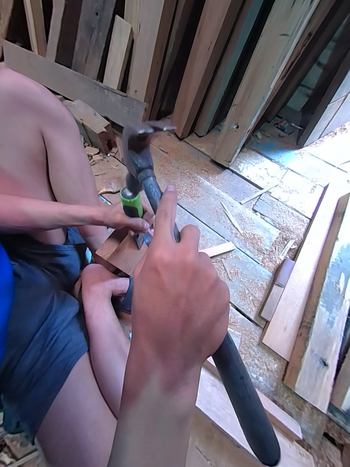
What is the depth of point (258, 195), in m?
0.70
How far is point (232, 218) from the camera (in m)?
0.65
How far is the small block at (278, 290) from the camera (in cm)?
55.0
